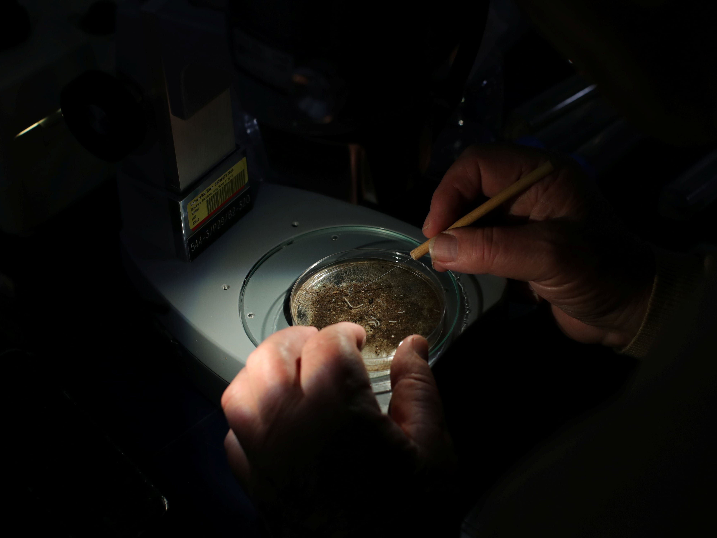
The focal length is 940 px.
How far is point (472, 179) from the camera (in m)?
0.45
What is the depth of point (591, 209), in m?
0.43
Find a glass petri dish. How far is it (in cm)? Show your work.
Pixel: (313, 250)
Endpoints: (245, 277), (462, 291)
Size in the image = √((462 − 245)² + (291 − 277)²) = 217 px
Physical size ≈ 10.1 cm
Distance from the camera = focal length × physical size / size in the image = 940 × 10.1 / 217 = 43.8 cm
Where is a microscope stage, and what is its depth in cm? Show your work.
Pixel: (269, 270)
Endpoints: (145, 297), (500, 278)
Size in the image = √((500 − 145)² + (297 − 278)²) = 356 px
Physical size ≈ 16.5 cm
Distance from the camera = focal length × physical size / size in the image = 940 × 16.5 / 356 = 43.6 cm
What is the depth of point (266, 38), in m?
0.32
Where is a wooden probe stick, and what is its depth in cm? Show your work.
Pixel: (492, 203)
Endpoints: (410, 255), (552, 164)
Size in the image = √((552 − 410)² + (255 − 164)²) = 169 px
Physical size ≈ 7.4 cm
Distance from the camera = focal length × physical size / size in the image = 940 × 7.4 / 169 = 41.2 cm
